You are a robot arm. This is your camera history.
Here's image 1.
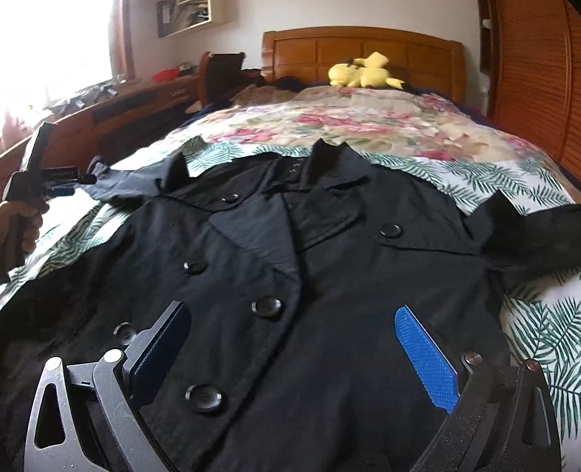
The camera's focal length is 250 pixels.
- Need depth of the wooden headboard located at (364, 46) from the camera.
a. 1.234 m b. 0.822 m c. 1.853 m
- a
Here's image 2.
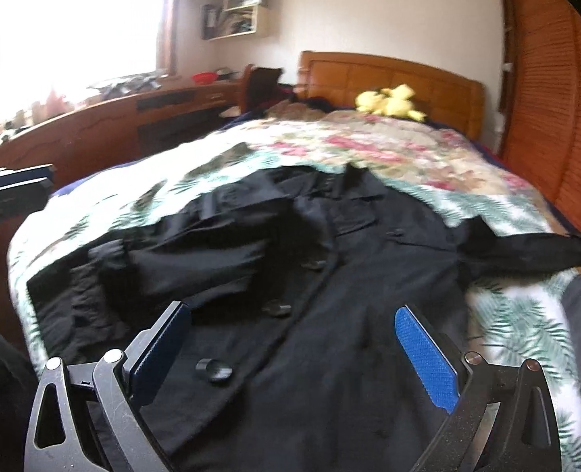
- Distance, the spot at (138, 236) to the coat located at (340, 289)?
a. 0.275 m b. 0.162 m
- a
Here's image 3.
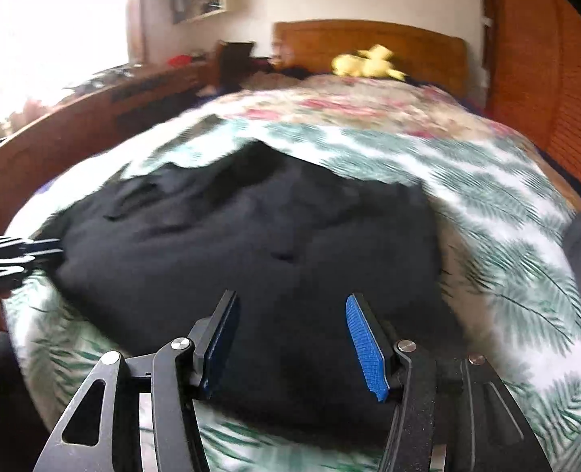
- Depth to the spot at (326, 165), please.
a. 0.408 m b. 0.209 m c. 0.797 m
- a
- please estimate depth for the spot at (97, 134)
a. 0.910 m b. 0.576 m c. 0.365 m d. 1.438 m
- a
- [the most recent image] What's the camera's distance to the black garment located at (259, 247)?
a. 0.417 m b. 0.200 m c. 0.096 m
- b
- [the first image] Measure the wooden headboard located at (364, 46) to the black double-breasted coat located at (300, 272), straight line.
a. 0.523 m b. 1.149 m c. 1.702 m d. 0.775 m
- c
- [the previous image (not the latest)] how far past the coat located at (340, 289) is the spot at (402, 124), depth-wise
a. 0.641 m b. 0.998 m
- b
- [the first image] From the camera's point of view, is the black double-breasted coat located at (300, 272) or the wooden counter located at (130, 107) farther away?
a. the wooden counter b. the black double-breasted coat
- a
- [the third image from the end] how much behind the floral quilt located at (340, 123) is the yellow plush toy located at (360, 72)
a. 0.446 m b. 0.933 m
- a
